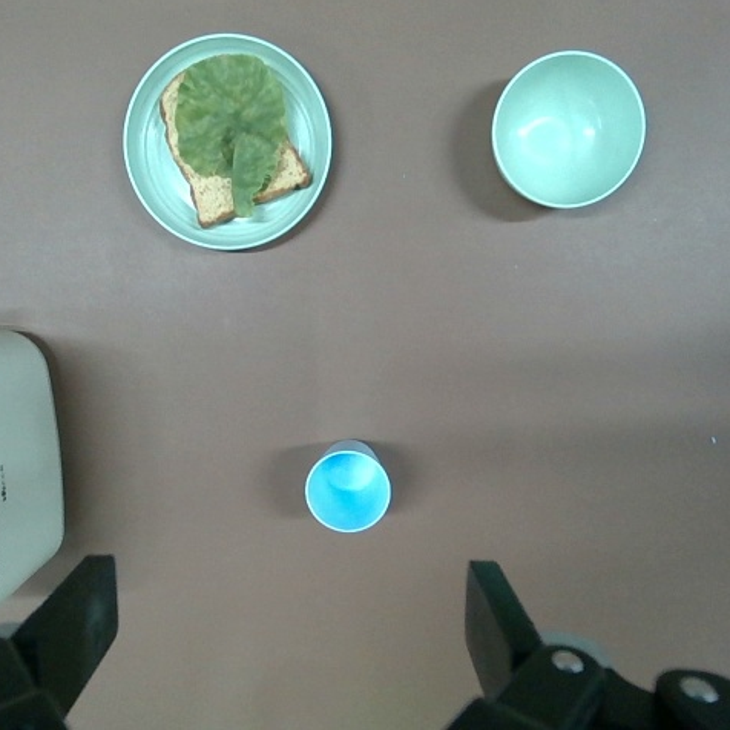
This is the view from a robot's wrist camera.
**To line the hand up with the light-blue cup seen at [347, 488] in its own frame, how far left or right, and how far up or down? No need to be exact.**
Shift 3 cm to the right and 10 cm down.

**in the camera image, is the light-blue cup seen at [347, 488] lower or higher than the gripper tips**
In the camera image, the light-blue cup seen at [347, 488] appears higher than the gripper tips.

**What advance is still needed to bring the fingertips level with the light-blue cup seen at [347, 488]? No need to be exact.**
Still 43 cm.

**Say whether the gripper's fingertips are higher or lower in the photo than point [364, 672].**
The gripper's fingertips are higher in the photo.

